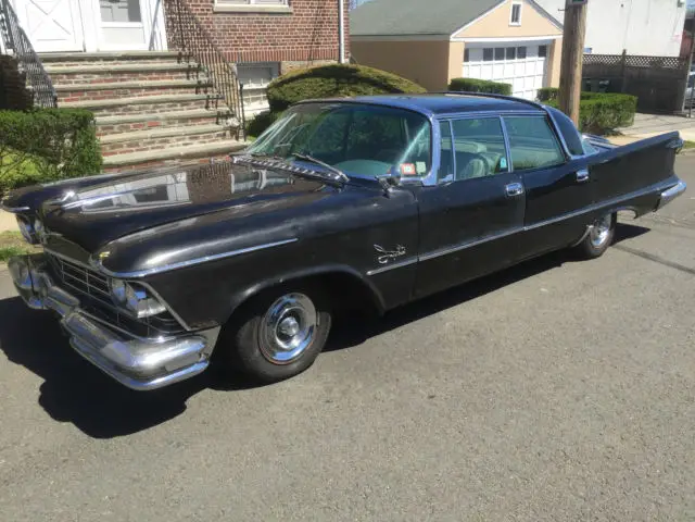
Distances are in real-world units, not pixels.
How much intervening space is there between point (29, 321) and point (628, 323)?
4392mm

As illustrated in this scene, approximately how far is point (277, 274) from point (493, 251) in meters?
1.91

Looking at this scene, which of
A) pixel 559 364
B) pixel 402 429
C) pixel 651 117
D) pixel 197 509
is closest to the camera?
pixel 197 509

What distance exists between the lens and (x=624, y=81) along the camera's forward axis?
74.9 feet

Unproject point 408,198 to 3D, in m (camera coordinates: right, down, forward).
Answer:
(0.39, -0.40, 4.11)

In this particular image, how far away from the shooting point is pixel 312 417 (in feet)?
11.6

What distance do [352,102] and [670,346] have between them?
2800 mm

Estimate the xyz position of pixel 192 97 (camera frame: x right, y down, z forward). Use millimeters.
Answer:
(-2589, -2734, 10844)

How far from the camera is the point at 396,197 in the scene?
4070 millimetres

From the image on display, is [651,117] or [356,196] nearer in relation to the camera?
[356,196]

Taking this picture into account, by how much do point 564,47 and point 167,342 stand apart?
8418mm

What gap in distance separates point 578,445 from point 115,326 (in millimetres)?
2459

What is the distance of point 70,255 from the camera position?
3547 millimetres

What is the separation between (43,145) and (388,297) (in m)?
5.15

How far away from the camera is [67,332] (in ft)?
12.0

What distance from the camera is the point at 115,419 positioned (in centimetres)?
350

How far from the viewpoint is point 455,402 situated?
3.69m

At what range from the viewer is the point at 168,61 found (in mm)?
11578

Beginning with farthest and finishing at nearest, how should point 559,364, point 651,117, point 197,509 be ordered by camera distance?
point 651,117, point 559,364, point 197,509

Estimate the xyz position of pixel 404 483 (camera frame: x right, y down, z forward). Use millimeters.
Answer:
(263, 1025, 2992)

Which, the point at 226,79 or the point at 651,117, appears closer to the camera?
the point at 226,79

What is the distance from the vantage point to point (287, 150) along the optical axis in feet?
15.6

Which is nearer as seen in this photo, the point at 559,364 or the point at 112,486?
the point at 112,486
